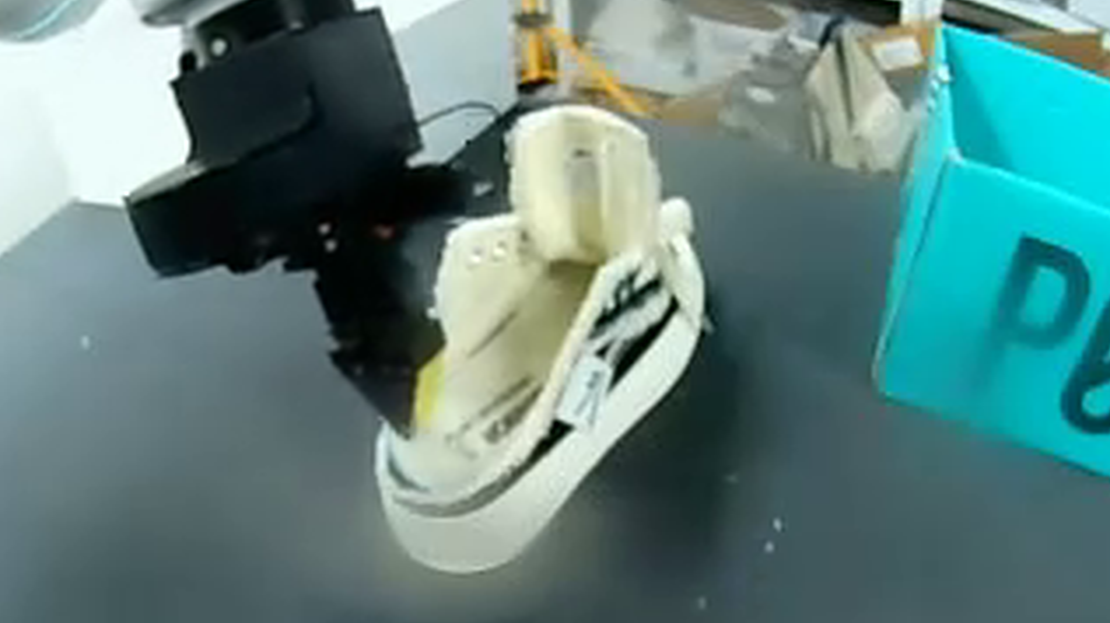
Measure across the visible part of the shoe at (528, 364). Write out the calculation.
Real size ≈ 21.3 cm
Edges: (413, 554), (652, 163)
Size in the image = √((652 − 413)² + (554 − 163)²) = 458 px
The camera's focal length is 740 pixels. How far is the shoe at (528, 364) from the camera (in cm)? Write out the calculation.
Distance = focal length × real size / size in the image = 740 × 21.3 / 458 = 34.4 cm
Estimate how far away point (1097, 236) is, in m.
0.265
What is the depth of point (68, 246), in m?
0.587
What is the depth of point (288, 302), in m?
0.493
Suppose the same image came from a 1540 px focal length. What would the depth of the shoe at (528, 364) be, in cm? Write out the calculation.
Distance = focal length × real size / size in the image = 1540 × 21.3 / 458 = 71.6 cm
